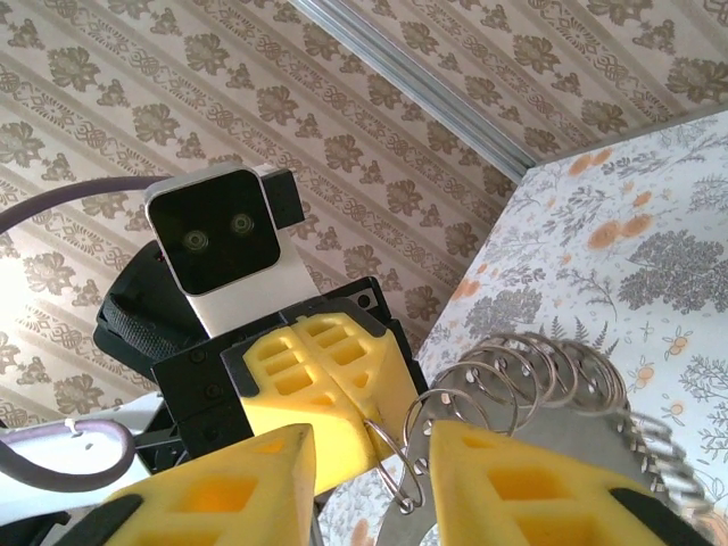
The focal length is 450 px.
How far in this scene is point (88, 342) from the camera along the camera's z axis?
69.4 cm

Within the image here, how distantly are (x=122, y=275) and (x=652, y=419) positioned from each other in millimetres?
385

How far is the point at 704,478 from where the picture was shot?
290 millimetres

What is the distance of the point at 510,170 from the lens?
2.772 ft

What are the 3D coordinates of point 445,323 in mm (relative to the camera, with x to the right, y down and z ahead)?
(129, 84, 736)

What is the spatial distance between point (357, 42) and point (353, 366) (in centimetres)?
75.3

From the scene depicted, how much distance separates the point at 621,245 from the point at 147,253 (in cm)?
46.5

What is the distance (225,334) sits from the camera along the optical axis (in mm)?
178

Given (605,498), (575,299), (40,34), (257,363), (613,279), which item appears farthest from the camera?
(40,34)

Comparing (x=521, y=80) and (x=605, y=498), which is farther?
(x=521, y=80)

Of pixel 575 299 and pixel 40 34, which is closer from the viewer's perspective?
pixel 575 299

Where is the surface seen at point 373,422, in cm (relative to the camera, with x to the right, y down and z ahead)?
(0.2, 3.8, 11.1)

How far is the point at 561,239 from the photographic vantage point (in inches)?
23.17

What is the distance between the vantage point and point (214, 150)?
0.73m

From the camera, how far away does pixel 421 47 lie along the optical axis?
2.380 feet

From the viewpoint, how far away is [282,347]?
156 mm

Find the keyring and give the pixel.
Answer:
[546, 375]

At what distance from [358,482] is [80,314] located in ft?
1.66
